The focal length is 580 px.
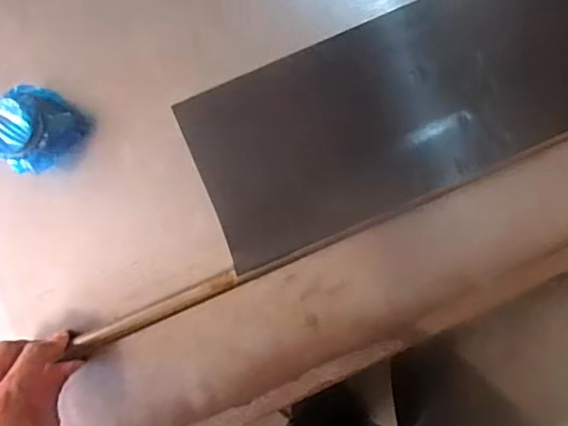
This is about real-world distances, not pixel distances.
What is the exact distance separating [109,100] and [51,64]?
0.064 meters

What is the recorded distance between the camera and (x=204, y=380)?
1.898 ft

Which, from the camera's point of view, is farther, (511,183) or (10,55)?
(10,55)

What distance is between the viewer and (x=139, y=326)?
58.7 cm

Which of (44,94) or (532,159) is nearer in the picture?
(532,159)

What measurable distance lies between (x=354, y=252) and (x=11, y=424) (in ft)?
0.984

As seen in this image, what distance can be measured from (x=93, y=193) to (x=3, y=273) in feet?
0.368

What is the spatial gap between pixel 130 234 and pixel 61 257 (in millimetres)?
69

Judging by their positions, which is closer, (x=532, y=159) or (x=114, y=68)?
(x=532, y=159)

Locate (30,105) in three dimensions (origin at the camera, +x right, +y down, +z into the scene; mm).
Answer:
(-216, -97, 532)

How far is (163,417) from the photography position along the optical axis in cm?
58.5

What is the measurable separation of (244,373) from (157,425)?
0.091 metres

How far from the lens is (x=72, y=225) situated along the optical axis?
58.4 cm

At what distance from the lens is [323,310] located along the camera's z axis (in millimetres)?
551

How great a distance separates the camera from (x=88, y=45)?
555 millimetres

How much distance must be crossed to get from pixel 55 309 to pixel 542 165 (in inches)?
19.13

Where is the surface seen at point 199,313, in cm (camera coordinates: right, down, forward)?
(-7.4, 9.0, 57.0)

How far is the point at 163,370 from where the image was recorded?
0.585m

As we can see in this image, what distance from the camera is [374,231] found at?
538 millimetres

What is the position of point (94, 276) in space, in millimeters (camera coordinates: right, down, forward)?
(-173, 56, 591)

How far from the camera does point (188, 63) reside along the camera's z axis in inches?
21.43
